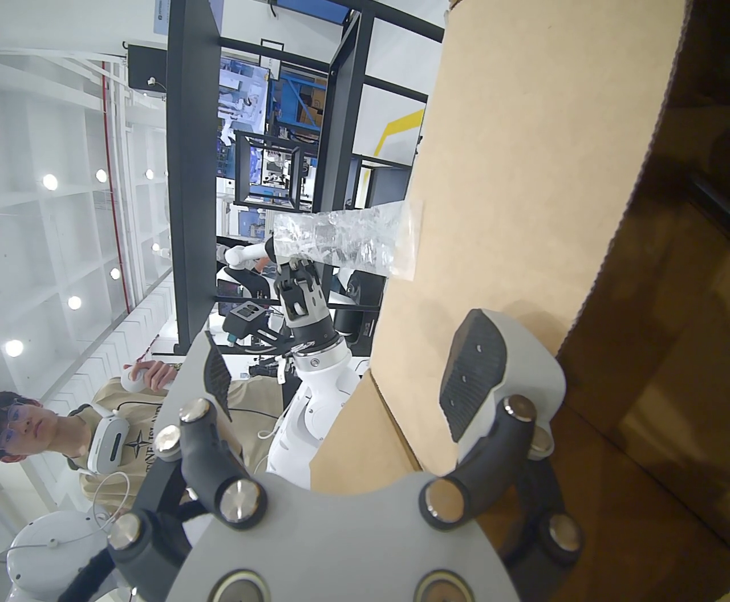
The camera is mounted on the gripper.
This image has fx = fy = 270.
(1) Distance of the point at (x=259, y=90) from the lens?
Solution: Looks like 267.0 cm.
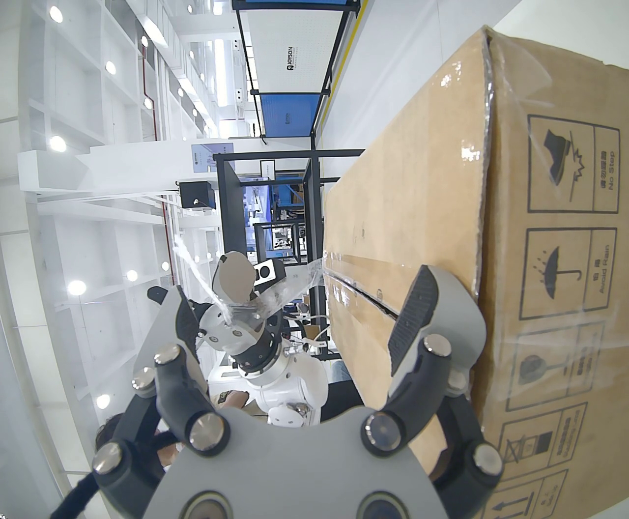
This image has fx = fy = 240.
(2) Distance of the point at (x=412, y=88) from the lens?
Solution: Looks like 143.4 cm.
